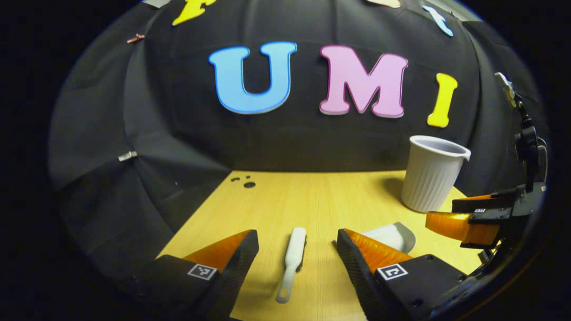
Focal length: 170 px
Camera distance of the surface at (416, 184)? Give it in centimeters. 38.8 centimeters
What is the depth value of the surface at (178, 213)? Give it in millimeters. 612 millimeters
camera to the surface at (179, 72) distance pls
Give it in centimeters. 51.3 centimeters
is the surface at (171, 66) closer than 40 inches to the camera yes
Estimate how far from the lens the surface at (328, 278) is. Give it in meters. 0.267 meters
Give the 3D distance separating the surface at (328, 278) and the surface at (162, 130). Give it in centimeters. 86.9 centimeters
